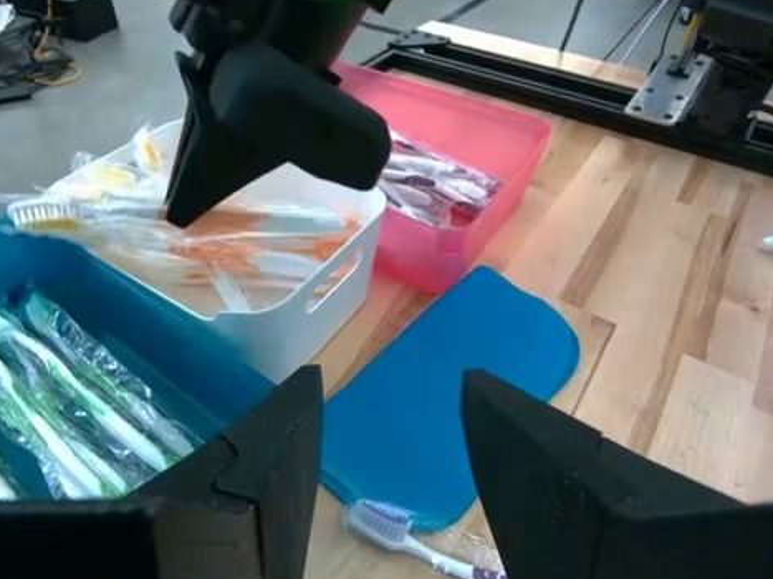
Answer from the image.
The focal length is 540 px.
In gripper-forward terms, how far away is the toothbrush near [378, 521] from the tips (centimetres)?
about 11.3 cm
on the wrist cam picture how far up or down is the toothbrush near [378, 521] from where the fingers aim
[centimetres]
13.9 cm down
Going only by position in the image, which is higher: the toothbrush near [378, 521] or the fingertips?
the fingertips
